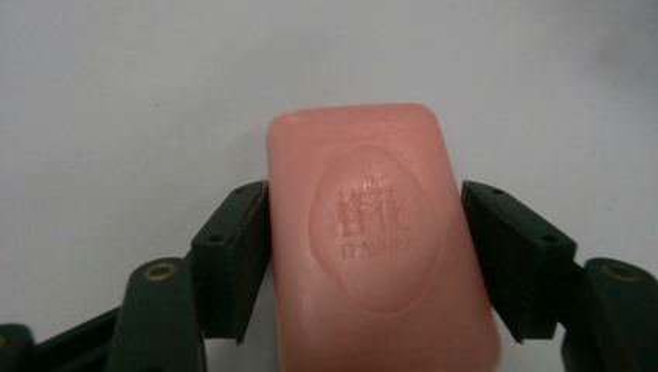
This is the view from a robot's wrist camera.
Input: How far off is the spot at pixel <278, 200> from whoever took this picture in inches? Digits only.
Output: 3.3
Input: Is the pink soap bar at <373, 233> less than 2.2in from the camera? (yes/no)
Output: No.
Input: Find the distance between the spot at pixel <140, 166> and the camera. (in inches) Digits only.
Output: 4.7
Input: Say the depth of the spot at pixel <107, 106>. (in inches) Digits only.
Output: 5.1
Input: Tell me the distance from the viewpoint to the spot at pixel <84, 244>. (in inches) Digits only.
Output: 4.3
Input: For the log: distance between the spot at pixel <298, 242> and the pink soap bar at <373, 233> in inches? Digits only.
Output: 0.7
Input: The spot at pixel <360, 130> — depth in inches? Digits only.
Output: 3.4
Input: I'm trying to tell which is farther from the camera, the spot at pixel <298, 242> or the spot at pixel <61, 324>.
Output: spot at pixel <61, 324>
